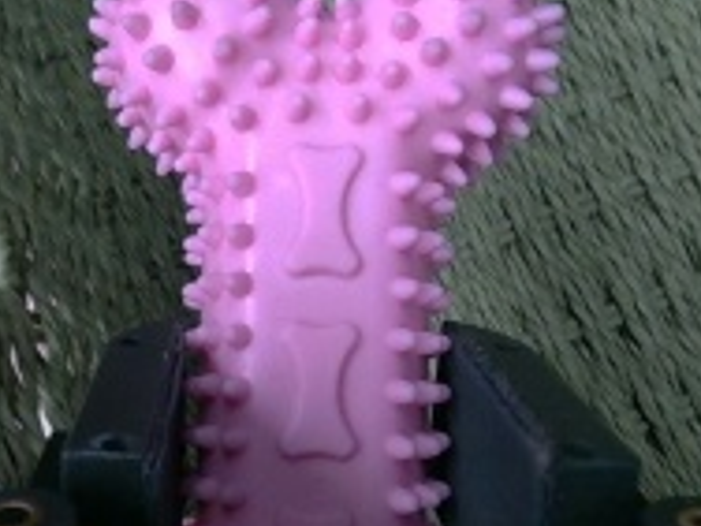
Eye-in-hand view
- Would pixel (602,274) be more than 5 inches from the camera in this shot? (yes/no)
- Yes
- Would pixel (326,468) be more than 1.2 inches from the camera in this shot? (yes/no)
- Yes
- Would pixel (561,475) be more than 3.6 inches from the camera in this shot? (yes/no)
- No
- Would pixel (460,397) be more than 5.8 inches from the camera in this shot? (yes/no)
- No
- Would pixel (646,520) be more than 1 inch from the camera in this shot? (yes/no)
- Yes
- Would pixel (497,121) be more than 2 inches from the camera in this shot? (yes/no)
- Yes
